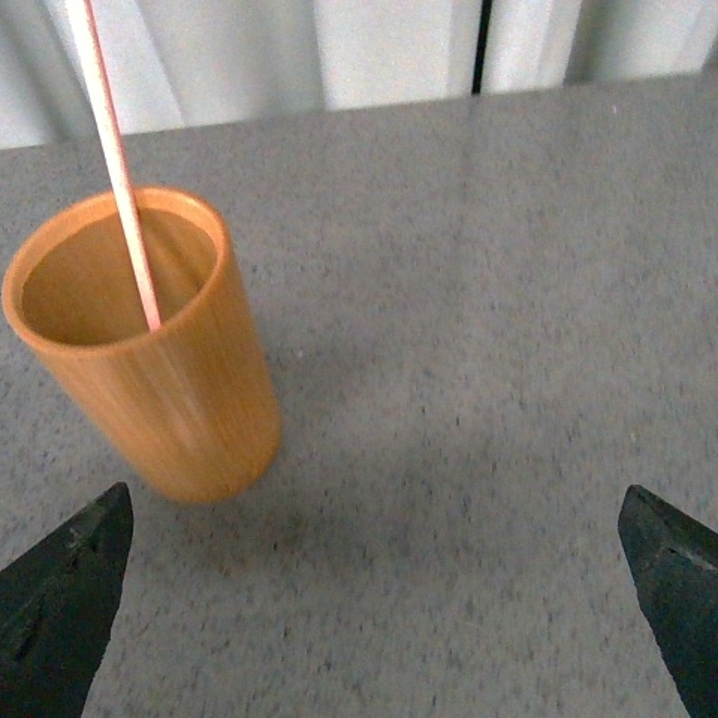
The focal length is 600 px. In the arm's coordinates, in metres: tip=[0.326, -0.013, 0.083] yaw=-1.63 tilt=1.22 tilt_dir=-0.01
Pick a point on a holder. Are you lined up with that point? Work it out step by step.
Holder: at (147, 352)
Where the gripper would land if lowered straight down: (386, 704)
Gap right in the picture ≈ -0.068 m
Gap up in the picture ≈ 0.076 m
Picture right, in the arm's axes = (cos(yaw), sin(yaw)) = (cos(-1.63), sin(-1.63)) = (-0.059, -0.998)
Picture up, in the arm's axes = (-sin(yaw), cos(yaw)) = (0.998, -0.059)
Move = gap right · picture right + gap up · picture up = -0.068 · (-0.059, -0.998) + 0.076 · (0.998, -0.059) = (0.080, 0.063) m
Target = tip + move = (0.326, -0.013) + (0.080, 0.063) = (0.406, 0.050) m
Distance to move = √(0.080² + 0.063²) = 0.102 m
Lined up (within 0.02 m)? 0.102 ≥ 0.02, so no
